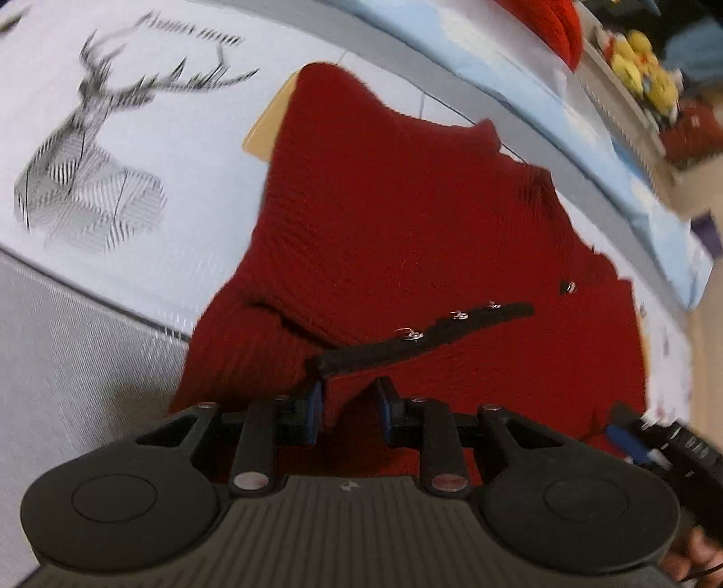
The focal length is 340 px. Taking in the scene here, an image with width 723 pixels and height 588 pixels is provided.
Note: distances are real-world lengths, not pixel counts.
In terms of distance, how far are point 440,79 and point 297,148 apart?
28.4 centimetres

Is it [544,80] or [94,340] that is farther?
[544,80]

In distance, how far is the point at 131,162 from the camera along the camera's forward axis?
0.17 metres

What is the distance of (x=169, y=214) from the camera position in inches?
6.74

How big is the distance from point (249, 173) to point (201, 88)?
9.4 cm

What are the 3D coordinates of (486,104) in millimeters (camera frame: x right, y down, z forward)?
(180, -264, 371)

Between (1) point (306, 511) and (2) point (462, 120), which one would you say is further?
(2) point (462, 120)

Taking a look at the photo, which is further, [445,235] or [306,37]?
[306,37]

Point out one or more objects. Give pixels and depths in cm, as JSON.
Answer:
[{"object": "dark red knitted sweater", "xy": [407, 217], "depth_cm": 20.9}, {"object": "printed bed cover", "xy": [149, 149], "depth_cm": 17.4}]

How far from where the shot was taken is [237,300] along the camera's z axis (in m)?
0.15

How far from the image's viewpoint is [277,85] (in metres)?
0.23

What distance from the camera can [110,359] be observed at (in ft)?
0.45

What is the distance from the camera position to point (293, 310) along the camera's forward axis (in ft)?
0.50

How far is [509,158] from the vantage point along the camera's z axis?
31.2 centimetres

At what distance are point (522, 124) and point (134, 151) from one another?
48.2 cm

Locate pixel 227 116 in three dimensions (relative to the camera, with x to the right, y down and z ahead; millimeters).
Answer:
(-90, -133, 204)

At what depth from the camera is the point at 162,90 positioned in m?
0.19

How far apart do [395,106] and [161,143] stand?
0.21m
